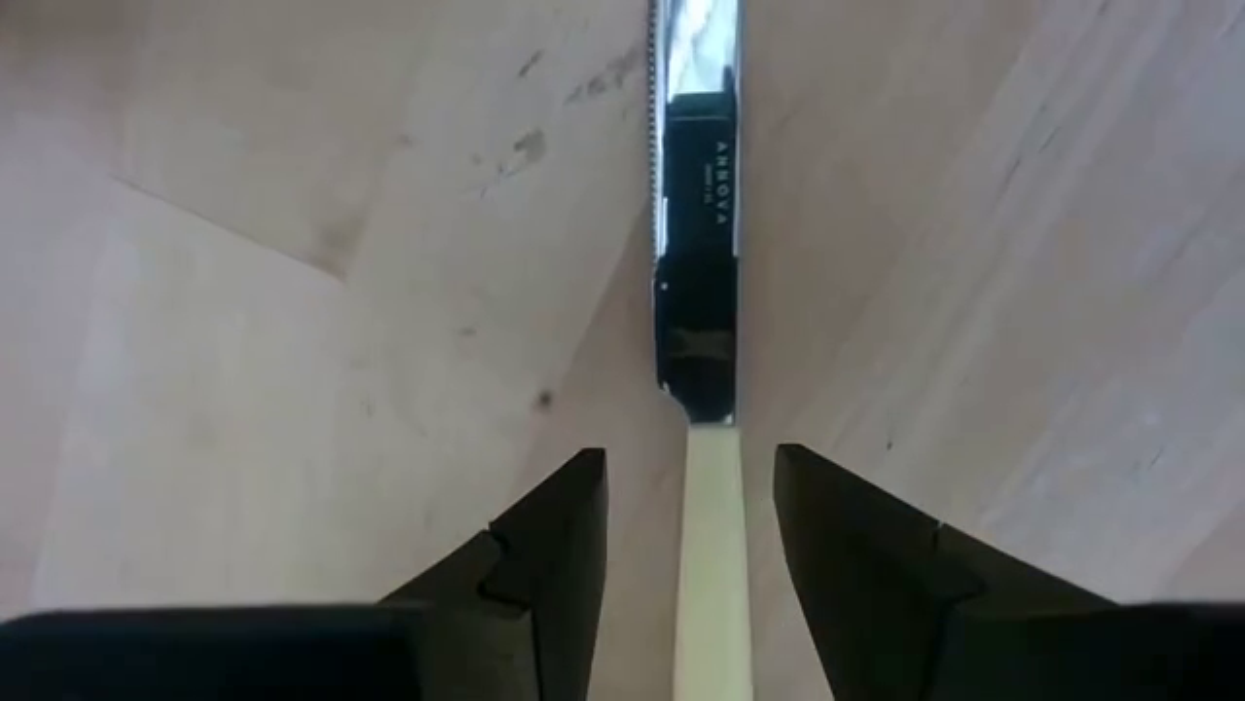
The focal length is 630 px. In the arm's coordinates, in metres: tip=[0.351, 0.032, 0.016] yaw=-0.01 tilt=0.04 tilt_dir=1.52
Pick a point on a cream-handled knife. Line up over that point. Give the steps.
Cream-handled knife: at (703, 293)
Spot straight below the gripper: (679, 431)
Gap right in the picture ~ 0.004 m
Gap up in the picture ~ 0.028 m
Picture right, in the arm's axes = (cos(yaw), sin(yaw)) = (cos(-0.01), sin(-0.01)) = (1.000, -0.010)
Picture up, in the arm's axes = (-sin(yaw), cos(yaw)) = (0.010, 1.000)
Move = gap right * picture right + gap up * picture up = 0.004 * (1.000, -0.010) + 0.028 * (0.010, 1.000) = (0.004, 0.028) m
Goal = tip + move = (0.351, 0.032) + (0.004, 0.028) = (0.355, 0.060) m
Length of the move = sqrt(0.004**2 + 0.028**2) = 0.028 m
Lined up already (within 0.02 m)? 0.028 >= 0.02, so no
